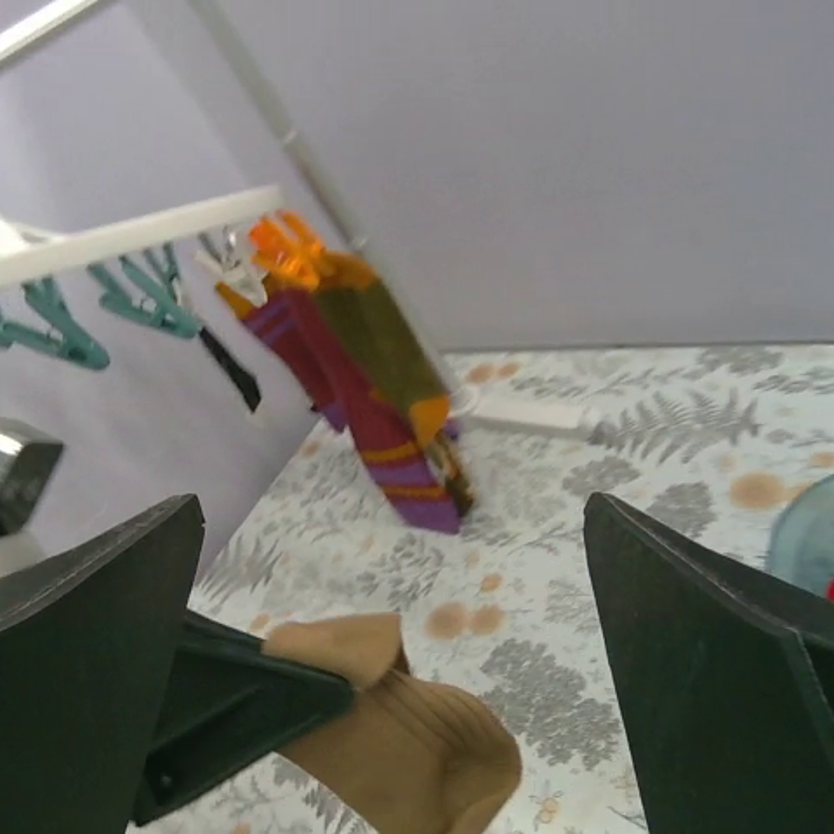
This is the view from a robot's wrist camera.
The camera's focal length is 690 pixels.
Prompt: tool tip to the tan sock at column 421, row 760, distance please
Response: roughly 183 millimeters

